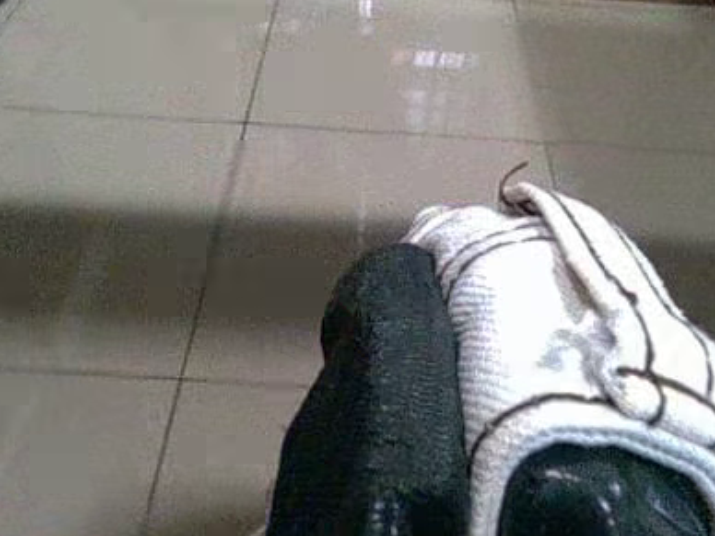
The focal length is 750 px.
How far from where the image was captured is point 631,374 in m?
0.068

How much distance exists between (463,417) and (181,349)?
0.970m

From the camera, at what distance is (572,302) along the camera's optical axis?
78mm

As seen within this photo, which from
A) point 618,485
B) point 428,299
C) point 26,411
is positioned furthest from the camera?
point 26,411

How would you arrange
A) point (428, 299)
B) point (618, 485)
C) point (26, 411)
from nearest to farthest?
1. point (618, 485)
2. point (428, 299)
3. point (26, 411)

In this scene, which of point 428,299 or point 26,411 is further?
point 26,411

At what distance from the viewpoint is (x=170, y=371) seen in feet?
3.221

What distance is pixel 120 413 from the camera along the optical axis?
941 millimetres

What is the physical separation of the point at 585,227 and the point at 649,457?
0.104 feet

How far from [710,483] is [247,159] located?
121.4 cm

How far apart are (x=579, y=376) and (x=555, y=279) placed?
0.017m

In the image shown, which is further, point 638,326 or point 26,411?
point 26,411

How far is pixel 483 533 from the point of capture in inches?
2.43

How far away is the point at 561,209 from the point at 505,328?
0.025m

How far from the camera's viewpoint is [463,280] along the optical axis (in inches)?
3.32

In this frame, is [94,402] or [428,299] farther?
[94,402]

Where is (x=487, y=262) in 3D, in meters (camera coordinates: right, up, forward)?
(0.015, 0.001, 0.086)

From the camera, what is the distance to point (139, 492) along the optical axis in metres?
0.880

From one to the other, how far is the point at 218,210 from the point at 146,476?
43.1 cm

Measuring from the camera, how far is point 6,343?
3.244 feet

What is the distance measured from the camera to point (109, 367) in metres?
0.978

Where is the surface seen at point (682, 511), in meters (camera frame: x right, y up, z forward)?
(0.027, -0.020, 0.062)

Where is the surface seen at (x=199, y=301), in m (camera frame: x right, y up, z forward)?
(-0.217, -0.045, 1.054)
